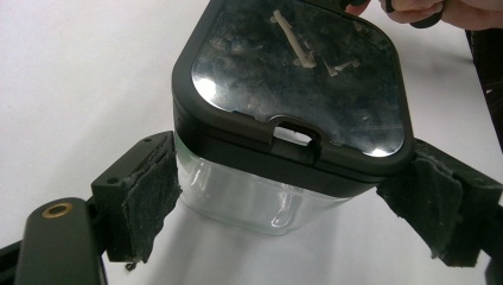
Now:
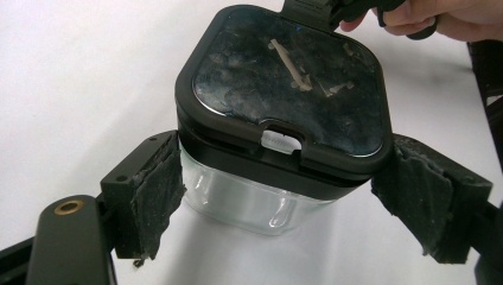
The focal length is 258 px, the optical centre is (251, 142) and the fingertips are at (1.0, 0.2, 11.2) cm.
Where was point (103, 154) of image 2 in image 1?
[90, 149]
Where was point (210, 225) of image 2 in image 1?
[206, 224]
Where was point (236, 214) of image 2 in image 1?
[235, 212]
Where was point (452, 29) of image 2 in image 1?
[458, 16]
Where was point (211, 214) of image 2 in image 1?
[207, 212]
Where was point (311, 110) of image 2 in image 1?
[325, 104]
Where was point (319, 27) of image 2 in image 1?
[330, 7]
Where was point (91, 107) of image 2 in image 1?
[75, 98]
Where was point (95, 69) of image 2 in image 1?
[79, 56]
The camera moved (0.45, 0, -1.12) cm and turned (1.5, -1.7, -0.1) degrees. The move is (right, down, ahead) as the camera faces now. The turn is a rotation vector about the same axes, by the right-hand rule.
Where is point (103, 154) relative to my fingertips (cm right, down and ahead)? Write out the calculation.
Match in image 1: (90, 149)
Lens distortion: small
Without the rotation = (90, 149) rotated by (-1.5, 1.7, 0.1) degrees = (100, 155)
Disparity in x = 100 − 103 = -3 px, too small to triangulate
Depth by eye ≈ 15.3 cm
Right of the camera = (x − centre x) × depth ÷ focal length = (103 − 251) × 15.3 ÷ 258 = -8.8 cm
Down from the camera = (y − centre y) × depth ÷ focal length = (154 − 142) × 15.3 ÷ 258 = 0.7 cm
From the fingertips = (right, down, depth) − fingertips = (-8.8, 0.7, 15.3) − (1.0, 0.2, 11.2) = (-9.8, 0.5, 4.1) cm
Between the fingers? no
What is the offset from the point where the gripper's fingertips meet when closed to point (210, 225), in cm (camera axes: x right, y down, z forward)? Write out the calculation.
Match in image 1: (206, 224)
Lens distortion: small
Without the rotation = (206, 224) rotated by (-1.5, 1.7, 0.1) degrees = (213, 231)
Disparity in y = 231 − 225 = 6 px, too small to triangulate
Depth by eye ≈ 14.4 cm
Right of the camera = (x − centre x) × depth ÷ focal length = (210 − 251) × 14.4 ÷ 258 = -2.3 cm
Down from the camera = (y − centre y) × depth ÷ focal length = (225 − 142) × 14.4 ÷ 258 = 4.6 cm
From the fingertips = (right, down, depth) − fingertips = (-2.3, 4.6, 14.4) − (1.0, 0.2, 11.2) = (-3.3, 4.4, 3.2) cm
Between the fingers? no
